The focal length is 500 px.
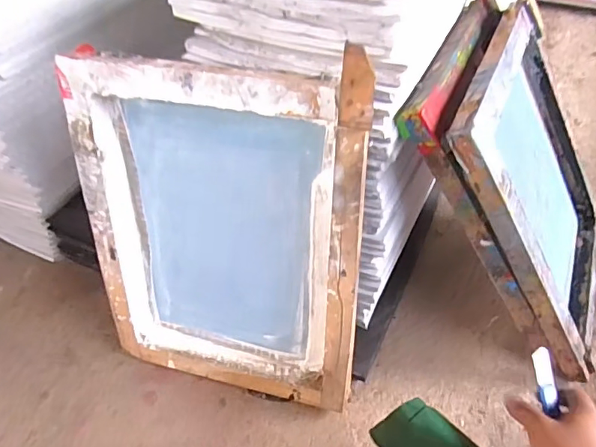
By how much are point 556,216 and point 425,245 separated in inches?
9.24

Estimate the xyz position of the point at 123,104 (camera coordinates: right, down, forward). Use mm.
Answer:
(-217, -148, 635)

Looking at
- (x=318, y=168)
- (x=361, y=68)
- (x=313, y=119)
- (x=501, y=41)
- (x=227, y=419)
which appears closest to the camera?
(x=361, y=68)

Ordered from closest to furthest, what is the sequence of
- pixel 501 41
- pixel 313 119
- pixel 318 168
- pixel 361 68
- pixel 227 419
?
pixel 361 68 → pixel 313 119 → pixel 318 168 → pixel 501 41 → pixel 227 419

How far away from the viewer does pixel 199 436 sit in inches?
29.04

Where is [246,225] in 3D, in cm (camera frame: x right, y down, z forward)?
(-7.0, 0.3, 68.0)

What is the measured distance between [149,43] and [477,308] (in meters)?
0.80

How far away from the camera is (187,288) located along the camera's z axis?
0.76 m

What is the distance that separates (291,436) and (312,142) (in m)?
0.43

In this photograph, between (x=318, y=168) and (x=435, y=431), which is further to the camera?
(x=318, y=168)

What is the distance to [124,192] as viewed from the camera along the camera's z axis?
0.69m

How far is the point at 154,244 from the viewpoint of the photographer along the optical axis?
73.8 cm

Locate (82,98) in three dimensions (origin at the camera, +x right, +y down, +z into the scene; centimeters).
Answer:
(-25.8, -14.9, 61.3)

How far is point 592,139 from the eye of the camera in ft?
3.67

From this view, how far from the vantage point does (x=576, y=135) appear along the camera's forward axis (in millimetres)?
1139

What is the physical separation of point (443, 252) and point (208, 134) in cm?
52.2

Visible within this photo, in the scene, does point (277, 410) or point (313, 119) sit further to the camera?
point (277, 410)

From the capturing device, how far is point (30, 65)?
31.23 inches

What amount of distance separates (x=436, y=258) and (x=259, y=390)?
1.336 ft

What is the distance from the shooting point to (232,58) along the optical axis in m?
0.63

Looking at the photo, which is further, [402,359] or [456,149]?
[402,359]

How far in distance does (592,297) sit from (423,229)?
31.0 centimetres

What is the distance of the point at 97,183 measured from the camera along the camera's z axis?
0.67 m
